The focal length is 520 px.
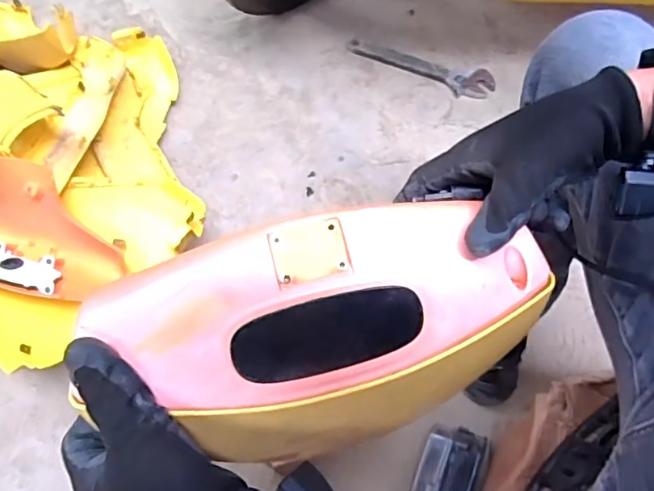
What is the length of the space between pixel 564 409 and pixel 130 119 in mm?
855

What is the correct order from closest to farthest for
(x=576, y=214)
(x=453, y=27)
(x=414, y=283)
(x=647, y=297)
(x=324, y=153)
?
(x=414, y=283)
(x=647, y=297)
(x=576, y=214)
(x=324, y=153)
(x=453, y=27)

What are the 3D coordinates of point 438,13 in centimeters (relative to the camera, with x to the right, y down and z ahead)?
(24.2, -50.5, 113.2)

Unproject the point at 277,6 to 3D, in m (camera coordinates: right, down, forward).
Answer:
(-0.101, -0.487, 1.060)

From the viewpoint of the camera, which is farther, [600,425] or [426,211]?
[600,425]

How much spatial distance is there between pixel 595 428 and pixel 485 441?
0.608ft

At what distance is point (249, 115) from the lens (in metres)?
1.009

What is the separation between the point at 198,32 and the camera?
110.5 cm

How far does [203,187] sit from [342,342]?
679 millimetres

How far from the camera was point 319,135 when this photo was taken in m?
0.987

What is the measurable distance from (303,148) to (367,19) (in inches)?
14.35

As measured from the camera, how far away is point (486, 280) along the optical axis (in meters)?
0.334

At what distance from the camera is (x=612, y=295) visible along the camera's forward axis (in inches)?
17.88

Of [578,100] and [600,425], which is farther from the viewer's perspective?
[600,425]

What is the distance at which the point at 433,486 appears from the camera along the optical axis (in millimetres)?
683

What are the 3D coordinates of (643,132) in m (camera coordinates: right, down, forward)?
(0.202, -0.072, 0.331)

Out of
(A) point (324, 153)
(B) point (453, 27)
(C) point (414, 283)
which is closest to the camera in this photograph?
(C) point (414, 283)

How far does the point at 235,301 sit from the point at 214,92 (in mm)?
817

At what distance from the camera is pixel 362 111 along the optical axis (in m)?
0.999

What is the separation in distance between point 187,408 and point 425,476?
0.502 meters

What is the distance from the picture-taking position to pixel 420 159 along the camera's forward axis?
3.113 feet

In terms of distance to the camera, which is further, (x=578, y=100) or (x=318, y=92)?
(x=318, y=92)

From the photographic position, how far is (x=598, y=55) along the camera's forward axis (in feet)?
1.462
